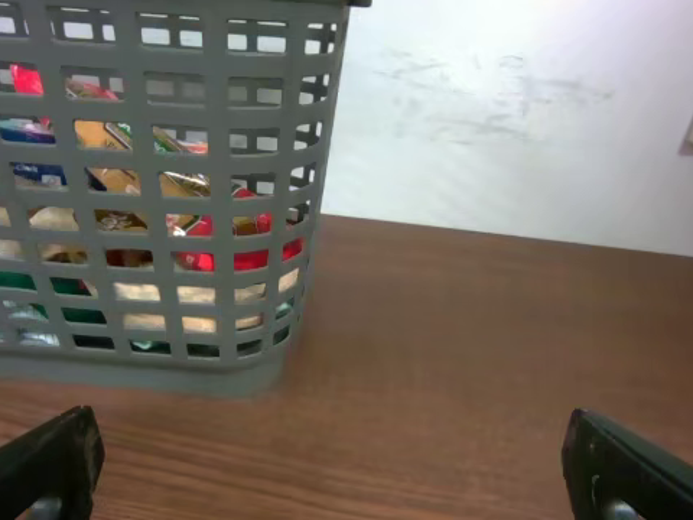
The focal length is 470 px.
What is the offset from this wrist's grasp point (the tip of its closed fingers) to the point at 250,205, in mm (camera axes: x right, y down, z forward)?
(-47, -63, 146)

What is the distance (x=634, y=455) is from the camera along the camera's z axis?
0.074 meters

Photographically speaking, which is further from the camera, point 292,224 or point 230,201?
point 292,224

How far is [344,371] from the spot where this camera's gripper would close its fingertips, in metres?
0.273

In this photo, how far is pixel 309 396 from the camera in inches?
13.29

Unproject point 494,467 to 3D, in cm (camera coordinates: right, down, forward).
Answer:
(9.4, 13.1, 29.9)

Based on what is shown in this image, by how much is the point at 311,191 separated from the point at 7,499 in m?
0.213

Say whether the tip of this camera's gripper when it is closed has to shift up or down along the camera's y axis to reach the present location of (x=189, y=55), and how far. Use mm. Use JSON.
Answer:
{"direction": "up", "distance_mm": 121}

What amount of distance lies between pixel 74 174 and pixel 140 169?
1.33 inches

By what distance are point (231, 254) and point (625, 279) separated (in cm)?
47.4

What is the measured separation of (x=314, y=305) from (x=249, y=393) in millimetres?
125

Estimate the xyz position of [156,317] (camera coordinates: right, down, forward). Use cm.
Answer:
(-11.6, 3.5, 28.3)

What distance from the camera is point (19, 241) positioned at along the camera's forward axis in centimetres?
24.7

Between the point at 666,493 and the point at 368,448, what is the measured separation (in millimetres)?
252

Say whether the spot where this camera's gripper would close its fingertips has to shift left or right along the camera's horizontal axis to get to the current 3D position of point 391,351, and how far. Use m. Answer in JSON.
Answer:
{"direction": "right", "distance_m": 0.040}

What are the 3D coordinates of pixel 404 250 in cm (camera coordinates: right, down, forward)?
(6.9, -1.1, 55.6)

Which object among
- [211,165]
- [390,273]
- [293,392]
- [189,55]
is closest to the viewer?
[189,55]

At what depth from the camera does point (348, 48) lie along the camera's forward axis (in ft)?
1.736

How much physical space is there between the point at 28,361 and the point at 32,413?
0.036 m

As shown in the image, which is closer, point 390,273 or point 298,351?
point 298,351

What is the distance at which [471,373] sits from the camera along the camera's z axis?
1.228ft

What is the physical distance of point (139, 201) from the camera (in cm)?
23.3

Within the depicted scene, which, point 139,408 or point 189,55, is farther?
point 139,408

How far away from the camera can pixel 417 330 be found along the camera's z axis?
0.419 m

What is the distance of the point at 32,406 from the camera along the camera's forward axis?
30.6cm

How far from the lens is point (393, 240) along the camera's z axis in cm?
57.8

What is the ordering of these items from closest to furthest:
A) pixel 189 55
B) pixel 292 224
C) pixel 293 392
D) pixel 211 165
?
pixel 189 55 → pixel 211 165 → pixel 292 224 → pixel 293 392
